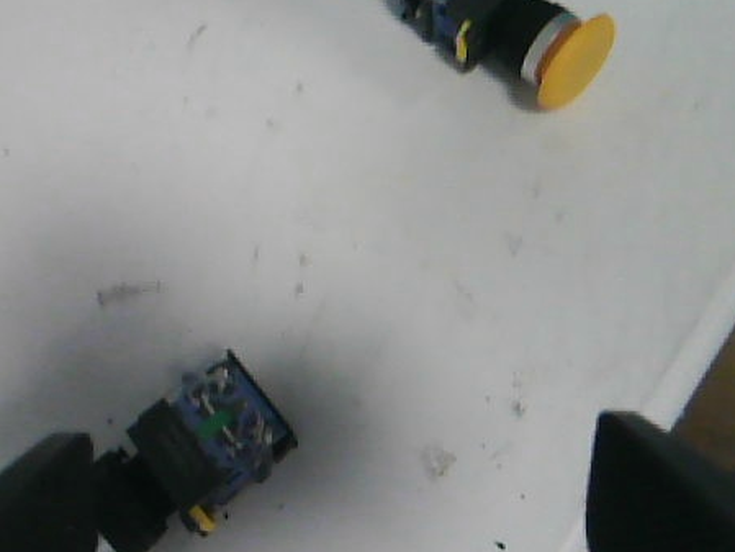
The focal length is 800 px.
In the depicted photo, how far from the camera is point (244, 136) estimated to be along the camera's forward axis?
310 mm

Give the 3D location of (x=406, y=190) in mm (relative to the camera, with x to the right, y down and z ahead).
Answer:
(15, -32, 297)

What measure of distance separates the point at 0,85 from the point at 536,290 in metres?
0.229

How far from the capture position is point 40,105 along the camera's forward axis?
0.322m

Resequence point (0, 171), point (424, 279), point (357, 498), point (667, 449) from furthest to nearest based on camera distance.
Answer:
point (0, 171) → point (424, 279) → point (357, 498) → point (667, 449)

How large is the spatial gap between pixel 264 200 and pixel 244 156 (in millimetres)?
21

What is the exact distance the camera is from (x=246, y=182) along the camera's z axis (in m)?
0.303

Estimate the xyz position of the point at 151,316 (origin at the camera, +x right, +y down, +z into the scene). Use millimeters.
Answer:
(-77, 14, 288)

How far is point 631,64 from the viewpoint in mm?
308

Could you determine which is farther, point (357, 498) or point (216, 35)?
point (216, 35)

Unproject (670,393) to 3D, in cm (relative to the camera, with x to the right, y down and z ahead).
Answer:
(9.9, 3.8, 26.6)

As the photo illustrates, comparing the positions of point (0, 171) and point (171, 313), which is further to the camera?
point (0, 171)

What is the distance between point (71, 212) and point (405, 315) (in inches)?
5.25

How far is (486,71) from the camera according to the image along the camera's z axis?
0.311 meters

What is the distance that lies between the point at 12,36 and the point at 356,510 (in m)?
0.239

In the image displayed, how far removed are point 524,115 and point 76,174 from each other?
174 millimetres

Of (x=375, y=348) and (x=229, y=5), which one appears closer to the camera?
(x=375, y=348)

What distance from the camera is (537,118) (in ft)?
0.992

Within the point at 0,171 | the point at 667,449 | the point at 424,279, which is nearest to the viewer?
the point at 667,449

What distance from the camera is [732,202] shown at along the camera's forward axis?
0.286 m

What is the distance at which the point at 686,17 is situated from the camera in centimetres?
31.3

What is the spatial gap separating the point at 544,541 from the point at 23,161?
235 millimetres

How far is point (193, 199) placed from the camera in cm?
30.3
